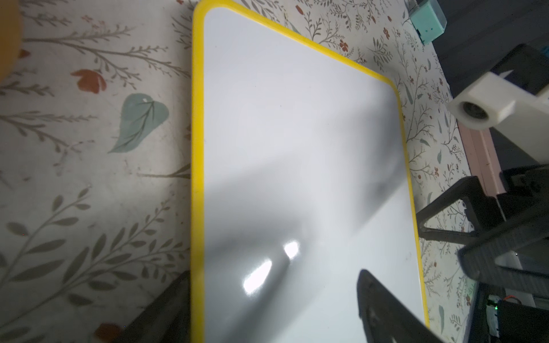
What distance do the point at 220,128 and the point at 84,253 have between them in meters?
0.079

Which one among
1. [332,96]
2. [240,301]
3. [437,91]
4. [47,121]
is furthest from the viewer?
[437,91]

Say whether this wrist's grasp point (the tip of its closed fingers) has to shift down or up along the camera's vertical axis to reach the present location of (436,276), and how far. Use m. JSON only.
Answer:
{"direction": "down", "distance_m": 0.070}

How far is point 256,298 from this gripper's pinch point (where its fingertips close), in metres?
0.026

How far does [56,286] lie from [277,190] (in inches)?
4.06

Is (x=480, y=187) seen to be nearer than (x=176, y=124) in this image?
No

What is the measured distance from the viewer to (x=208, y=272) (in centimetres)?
10.0

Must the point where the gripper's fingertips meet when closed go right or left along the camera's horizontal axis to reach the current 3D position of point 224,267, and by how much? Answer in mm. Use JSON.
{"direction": "left", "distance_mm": 27}

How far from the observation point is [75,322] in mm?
75

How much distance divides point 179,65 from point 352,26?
0.725 ft

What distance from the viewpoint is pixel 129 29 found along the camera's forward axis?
0.103 m

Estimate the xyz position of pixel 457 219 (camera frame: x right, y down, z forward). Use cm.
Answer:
(29.1, 7.2, 30.5)

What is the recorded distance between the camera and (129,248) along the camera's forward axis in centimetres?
8.8

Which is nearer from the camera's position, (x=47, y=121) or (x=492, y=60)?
(x=47, y=121)

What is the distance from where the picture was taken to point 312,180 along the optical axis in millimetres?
138

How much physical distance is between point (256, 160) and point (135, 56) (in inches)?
3.26

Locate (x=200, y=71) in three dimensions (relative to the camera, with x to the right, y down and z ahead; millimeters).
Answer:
(-42, -53, 110)

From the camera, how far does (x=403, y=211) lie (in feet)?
0.640

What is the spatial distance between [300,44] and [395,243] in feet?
0.612

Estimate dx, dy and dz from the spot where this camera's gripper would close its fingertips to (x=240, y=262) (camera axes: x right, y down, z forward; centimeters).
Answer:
(-1.9, -0.2, 1.4)

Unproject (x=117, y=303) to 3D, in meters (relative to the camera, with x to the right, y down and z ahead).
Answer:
(-0.067, 0.053, 0.082)

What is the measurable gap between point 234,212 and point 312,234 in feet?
0.189

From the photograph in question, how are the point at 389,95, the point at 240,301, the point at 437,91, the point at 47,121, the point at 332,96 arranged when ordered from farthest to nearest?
the point at 437,91 → the point at 389,95 → the point at 332,96 → the point at 240,301 → the point at 47,121

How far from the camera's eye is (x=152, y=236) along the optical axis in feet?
0.305

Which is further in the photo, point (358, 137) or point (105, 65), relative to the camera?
point (358, 137)

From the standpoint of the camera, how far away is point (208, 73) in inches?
4.39

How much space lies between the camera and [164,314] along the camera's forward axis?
0.070 meters
